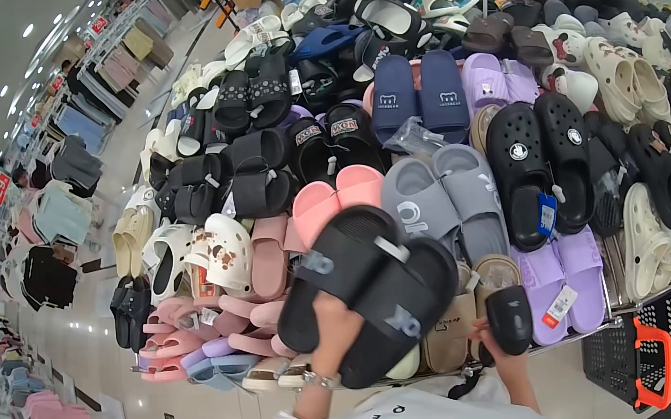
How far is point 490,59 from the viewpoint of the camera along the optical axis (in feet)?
1.795

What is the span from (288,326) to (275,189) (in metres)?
0.317

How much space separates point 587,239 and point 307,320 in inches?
22.03

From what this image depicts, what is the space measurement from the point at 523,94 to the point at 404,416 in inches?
25.73

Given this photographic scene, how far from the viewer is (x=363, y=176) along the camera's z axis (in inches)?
22.31

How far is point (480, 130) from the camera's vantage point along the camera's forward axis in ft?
1.781

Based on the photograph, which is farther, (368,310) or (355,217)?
(355,217)

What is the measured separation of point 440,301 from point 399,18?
696 mm

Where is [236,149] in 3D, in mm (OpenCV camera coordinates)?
(-234, -143, 649)

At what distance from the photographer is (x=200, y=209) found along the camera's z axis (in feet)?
2.234

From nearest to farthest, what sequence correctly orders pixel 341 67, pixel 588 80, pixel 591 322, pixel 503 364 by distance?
1. pixel 503 364
2. pixel 591 322
3. pixel 588 80
4. pixel 341 67

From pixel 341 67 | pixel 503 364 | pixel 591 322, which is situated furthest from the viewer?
pixel 341 67

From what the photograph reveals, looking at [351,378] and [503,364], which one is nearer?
[503,364]

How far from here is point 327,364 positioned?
14.40 inches

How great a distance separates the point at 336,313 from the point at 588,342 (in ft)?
4.102

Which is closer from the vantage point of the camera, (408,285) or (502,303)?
(502,303)

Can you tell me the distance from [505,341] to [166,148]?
3.908ft

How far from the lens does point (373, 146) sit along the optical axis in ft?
2.185

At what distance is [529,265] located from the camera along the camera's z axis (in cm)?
46.6

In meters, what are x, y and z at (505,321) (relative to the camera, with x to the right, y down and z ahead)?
(0.212, 0.140, 0.301)

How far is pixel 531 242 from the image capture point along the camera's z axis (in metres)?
0.464

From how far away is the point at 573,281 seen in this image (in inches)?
16.97

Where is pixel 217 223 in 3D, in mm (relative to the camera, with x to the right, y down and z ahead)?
(-281, 31, 653)
